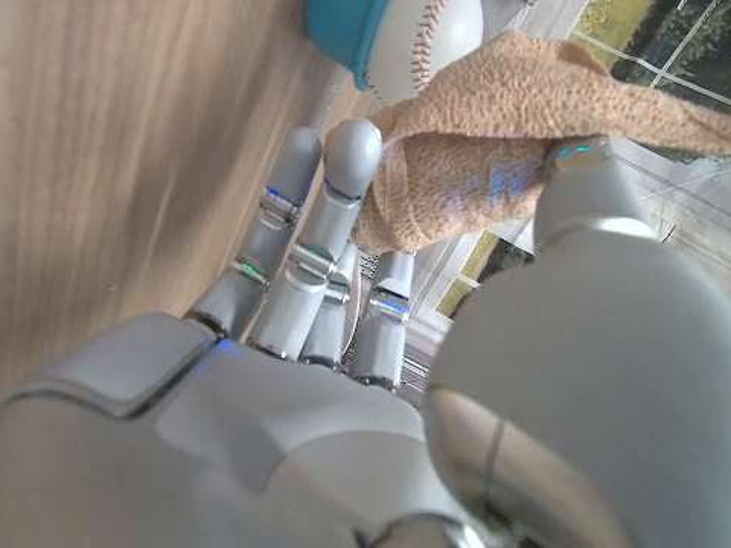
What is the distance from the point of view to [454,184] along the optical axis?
0.379ft

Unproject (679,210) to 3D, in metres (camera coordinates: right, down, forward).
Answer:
(0.447, -0.082, 0.525)

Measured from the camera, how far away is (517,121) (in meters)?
0.102

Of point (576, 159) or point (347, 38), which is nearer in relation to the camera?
point (576, 159)

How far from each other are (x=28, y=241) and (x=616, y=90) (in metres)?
0.184

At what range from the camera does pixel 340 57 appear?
0.206 m

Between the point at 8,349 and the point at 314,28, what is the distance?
0.210 meters

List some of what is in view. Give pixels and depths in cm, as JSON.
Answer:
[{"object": "wrap", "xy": [501, 137], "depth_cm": 10.9}]

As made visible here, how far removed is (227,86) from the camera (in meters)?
0.167

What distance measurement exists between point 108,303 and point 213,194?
8.2 centimetres

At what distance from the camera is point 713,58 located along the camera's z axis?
46.6 centimetres

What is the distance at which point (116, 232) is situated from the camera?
144 mm

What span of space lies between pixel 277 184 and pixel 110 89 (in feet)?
0.212

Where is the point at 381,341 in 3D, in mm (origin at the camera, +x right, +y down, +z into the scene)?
(6, 24, 129)

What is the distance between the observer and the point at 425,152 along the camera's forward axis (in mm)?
116

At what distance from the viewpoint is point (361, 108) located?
433mm

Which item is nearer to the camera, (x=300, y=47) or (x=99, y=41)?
(x=99, y=41)

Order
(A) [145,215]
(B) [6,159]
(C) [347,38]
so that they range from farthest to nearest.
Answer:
(C) [347,38]
(A) [145,215]
(B) [6,159]
